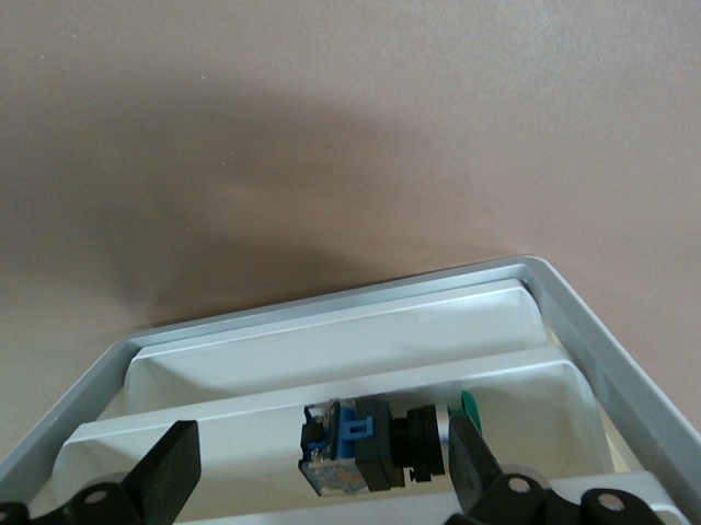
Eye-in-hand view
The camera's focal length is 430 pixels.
The horizontal offset in the image from the tool tip to the green-capped button @ column 378, row 446 is 2.0 centimeters to the right.
Per the wrist feed, pointing the jaws at the green-capped button @ column 378, row 446 needs a move down.
The camera's distance to the green-capped button @ column 378, row 446 comes out to 17.0 centimeters.
